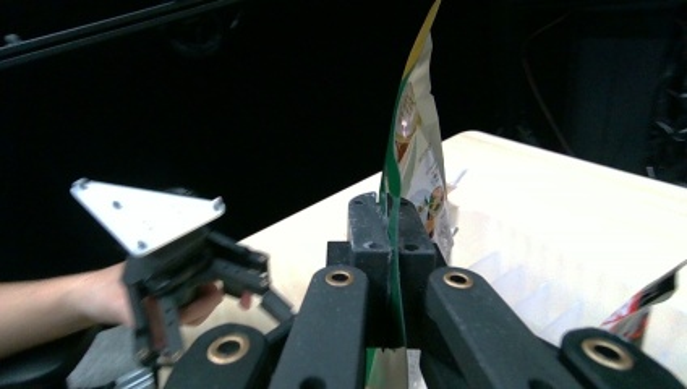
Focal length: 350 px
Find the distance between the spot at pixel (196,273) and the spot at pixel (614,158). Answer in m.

1.451 metres

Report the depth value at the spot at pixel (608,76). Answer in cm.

114.3 centimetres

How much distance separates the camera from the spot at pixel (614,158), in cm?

123.3 centimetres

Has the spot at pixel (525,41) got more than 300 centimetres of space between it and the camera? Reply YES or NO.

NO

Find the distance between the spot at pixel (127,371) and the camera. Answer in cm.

118.3 centimetres

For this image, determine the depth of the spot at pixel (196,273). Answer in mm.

277 millimetres

